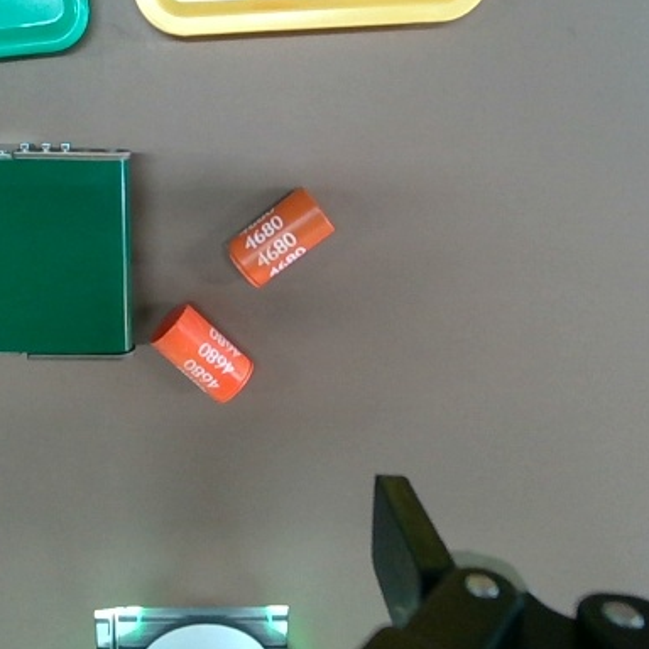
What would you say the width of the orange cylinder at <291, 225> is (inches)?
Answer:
Roughly 2 in.
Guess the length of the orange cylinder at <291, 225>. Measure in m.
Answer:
Roughly 0.08 m.
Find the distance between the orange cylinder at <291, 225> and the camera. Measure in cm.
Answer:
Roughly 52 cm.
